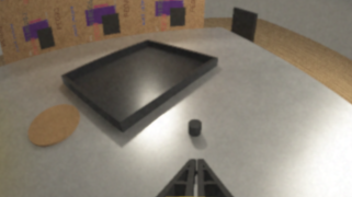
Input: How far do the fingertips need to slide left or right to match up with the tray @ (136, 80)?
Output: 12.0 centimeters left
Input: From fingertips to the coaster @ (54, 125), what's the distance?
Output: 24.3 centimeters
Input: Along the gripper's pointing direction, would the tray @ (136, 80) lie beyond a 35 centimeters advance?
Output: no
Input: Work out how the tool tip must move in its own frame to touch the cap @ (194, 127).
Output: 0.4 centimeters left, 1.1 centimeters up, 10.1 centimeters forward
